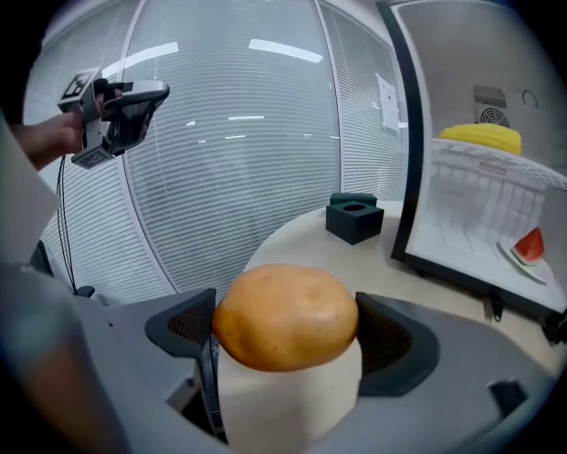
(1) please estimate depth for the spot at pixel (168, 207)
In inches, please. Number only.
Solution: 19.5
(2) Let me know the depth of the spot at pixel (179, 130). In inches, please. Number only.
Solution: 16.2
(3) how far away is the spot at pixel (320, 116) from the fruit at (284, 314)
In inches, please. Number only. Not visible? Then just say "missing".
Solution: 34.7
